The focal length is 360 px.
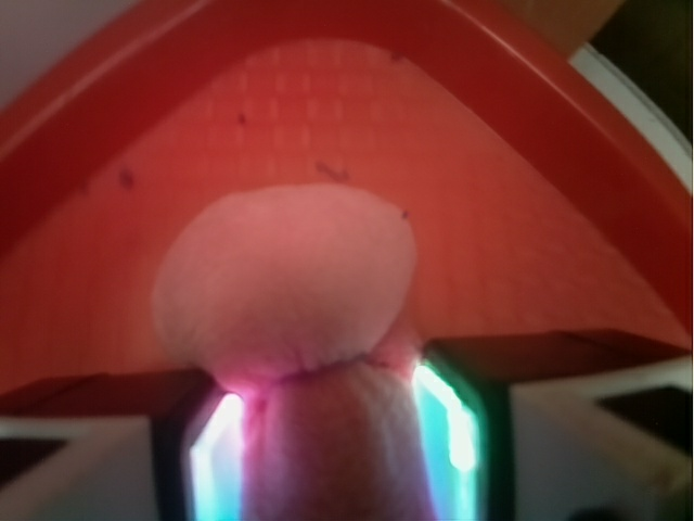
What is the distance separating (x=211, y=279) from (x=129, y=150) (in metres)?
0.041

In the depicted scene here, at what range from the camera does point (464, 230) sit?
0.087 metres

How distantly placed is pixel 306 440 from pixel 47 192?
7.9 cm

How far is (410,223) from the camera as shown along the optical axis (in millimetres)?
86

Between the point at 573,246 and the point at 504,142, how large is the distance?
0.106ft

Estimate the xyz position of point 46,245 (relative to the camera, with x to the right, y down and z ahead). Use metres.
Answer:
(-0.066, -0.005, 0.079)

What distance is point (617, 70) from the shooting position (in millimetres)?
108

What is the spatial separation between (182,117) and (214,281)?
0.146ft

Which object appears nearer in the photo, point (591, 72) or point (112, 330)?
point (112, 330)

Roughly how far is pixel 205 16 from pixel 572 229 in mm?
105

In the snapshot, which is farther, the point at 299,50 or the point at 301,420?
the point at 299,50

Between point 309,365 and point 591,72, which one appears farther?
point 591,72

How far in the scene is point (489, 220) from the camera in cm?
8.8

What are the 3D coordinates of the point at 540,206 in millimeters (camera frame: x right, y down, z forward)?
(54, -15, 90)

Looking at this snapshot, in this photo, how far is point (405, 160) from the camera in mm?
89

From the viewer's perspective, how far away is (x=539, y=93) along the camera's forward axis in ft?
0.265

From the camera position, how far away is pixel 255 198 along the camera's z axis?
8.2cm

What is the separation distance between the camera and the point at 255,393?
0.070 m

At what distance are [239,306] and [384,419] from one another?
0.036 meters

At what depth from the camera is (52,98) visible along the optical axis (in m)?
0.070

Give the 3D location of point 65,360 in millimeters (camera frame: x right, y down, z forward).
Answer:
(-58, 21, 74)
